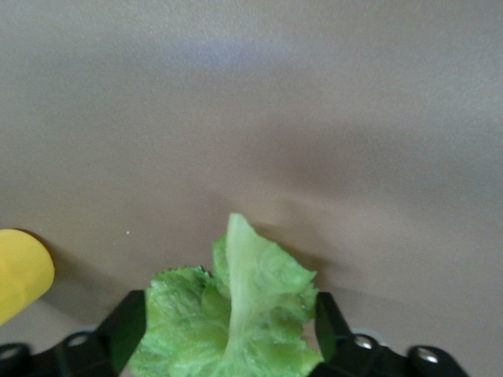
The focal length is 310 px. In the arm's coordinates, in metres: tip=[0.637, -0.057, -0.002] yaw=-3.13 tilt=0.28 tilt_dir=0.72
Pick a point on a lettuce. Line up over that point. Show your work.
Lettuce: pixel (231, 322)
Going straight down, the gripper lands at: (233, 300)
Gap right in the picture ≈ 0.008 m
Gap up in the picture ≈ 0.014 m (measured parallel to the ground, though from here the point appears below the landing spot)
Picture right, in the arm's axes = (cos(yaw), sin(yaw)) = (cos(-3.13), sin(-3.13)) = (-1.000, -0.012)
Picture up, in the arm's axes = (-sin(yaw), cos(yaw)) = (0.012, -1.000)
Move = gap right × picture right + gap up × picture up = 0.008 × (-1.000, -0.012) + 0.014 × (0.012, -1.000) = (-0.008, -0.014) m
New position = tip + move = (0.637, -0.057) + (-0.008, -0.014) = (0.629, -0.071) m
Distance to move = √((-0.008)² + (-0.014)²) = 0.016 m
Already lined up (within 0.02 m)? 0.016 < 0.02, so yes
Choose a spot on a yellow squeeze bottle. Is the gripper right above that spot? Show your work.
Yellow squeeze bottle: pixel (27, 267)
Going straight down, the gripper lands at: (233, 300)
Gap right in the picture ≈ -0.116 m
Gap up in the picture ≈ 0.015 m
Picture right, in the arm's axes = (cos(yaw), sin(yaw)) = (cos(-3.13), sin(-3.13)) = (-1.000, -0.012)
Picture up, in the arm's axes = (-sin(yaw), cos(yaw)) = (0.012, -1.000)
Move = gap right × picture right + gap up × picture up = -0.116 × (-1.000, -0.012) + 0.015 × (0.012, -1.000) = (0.116, -0.014) m
New position = tip + move = (0.637, -0.057) + (0.116, -0.014) = (0.753, -0.071) m
Distance to move = √(0.116² + (-0.014)²) = 0.117 m
Lined up (within 0.02 m)? 0.117 ≥ 0.02, so no
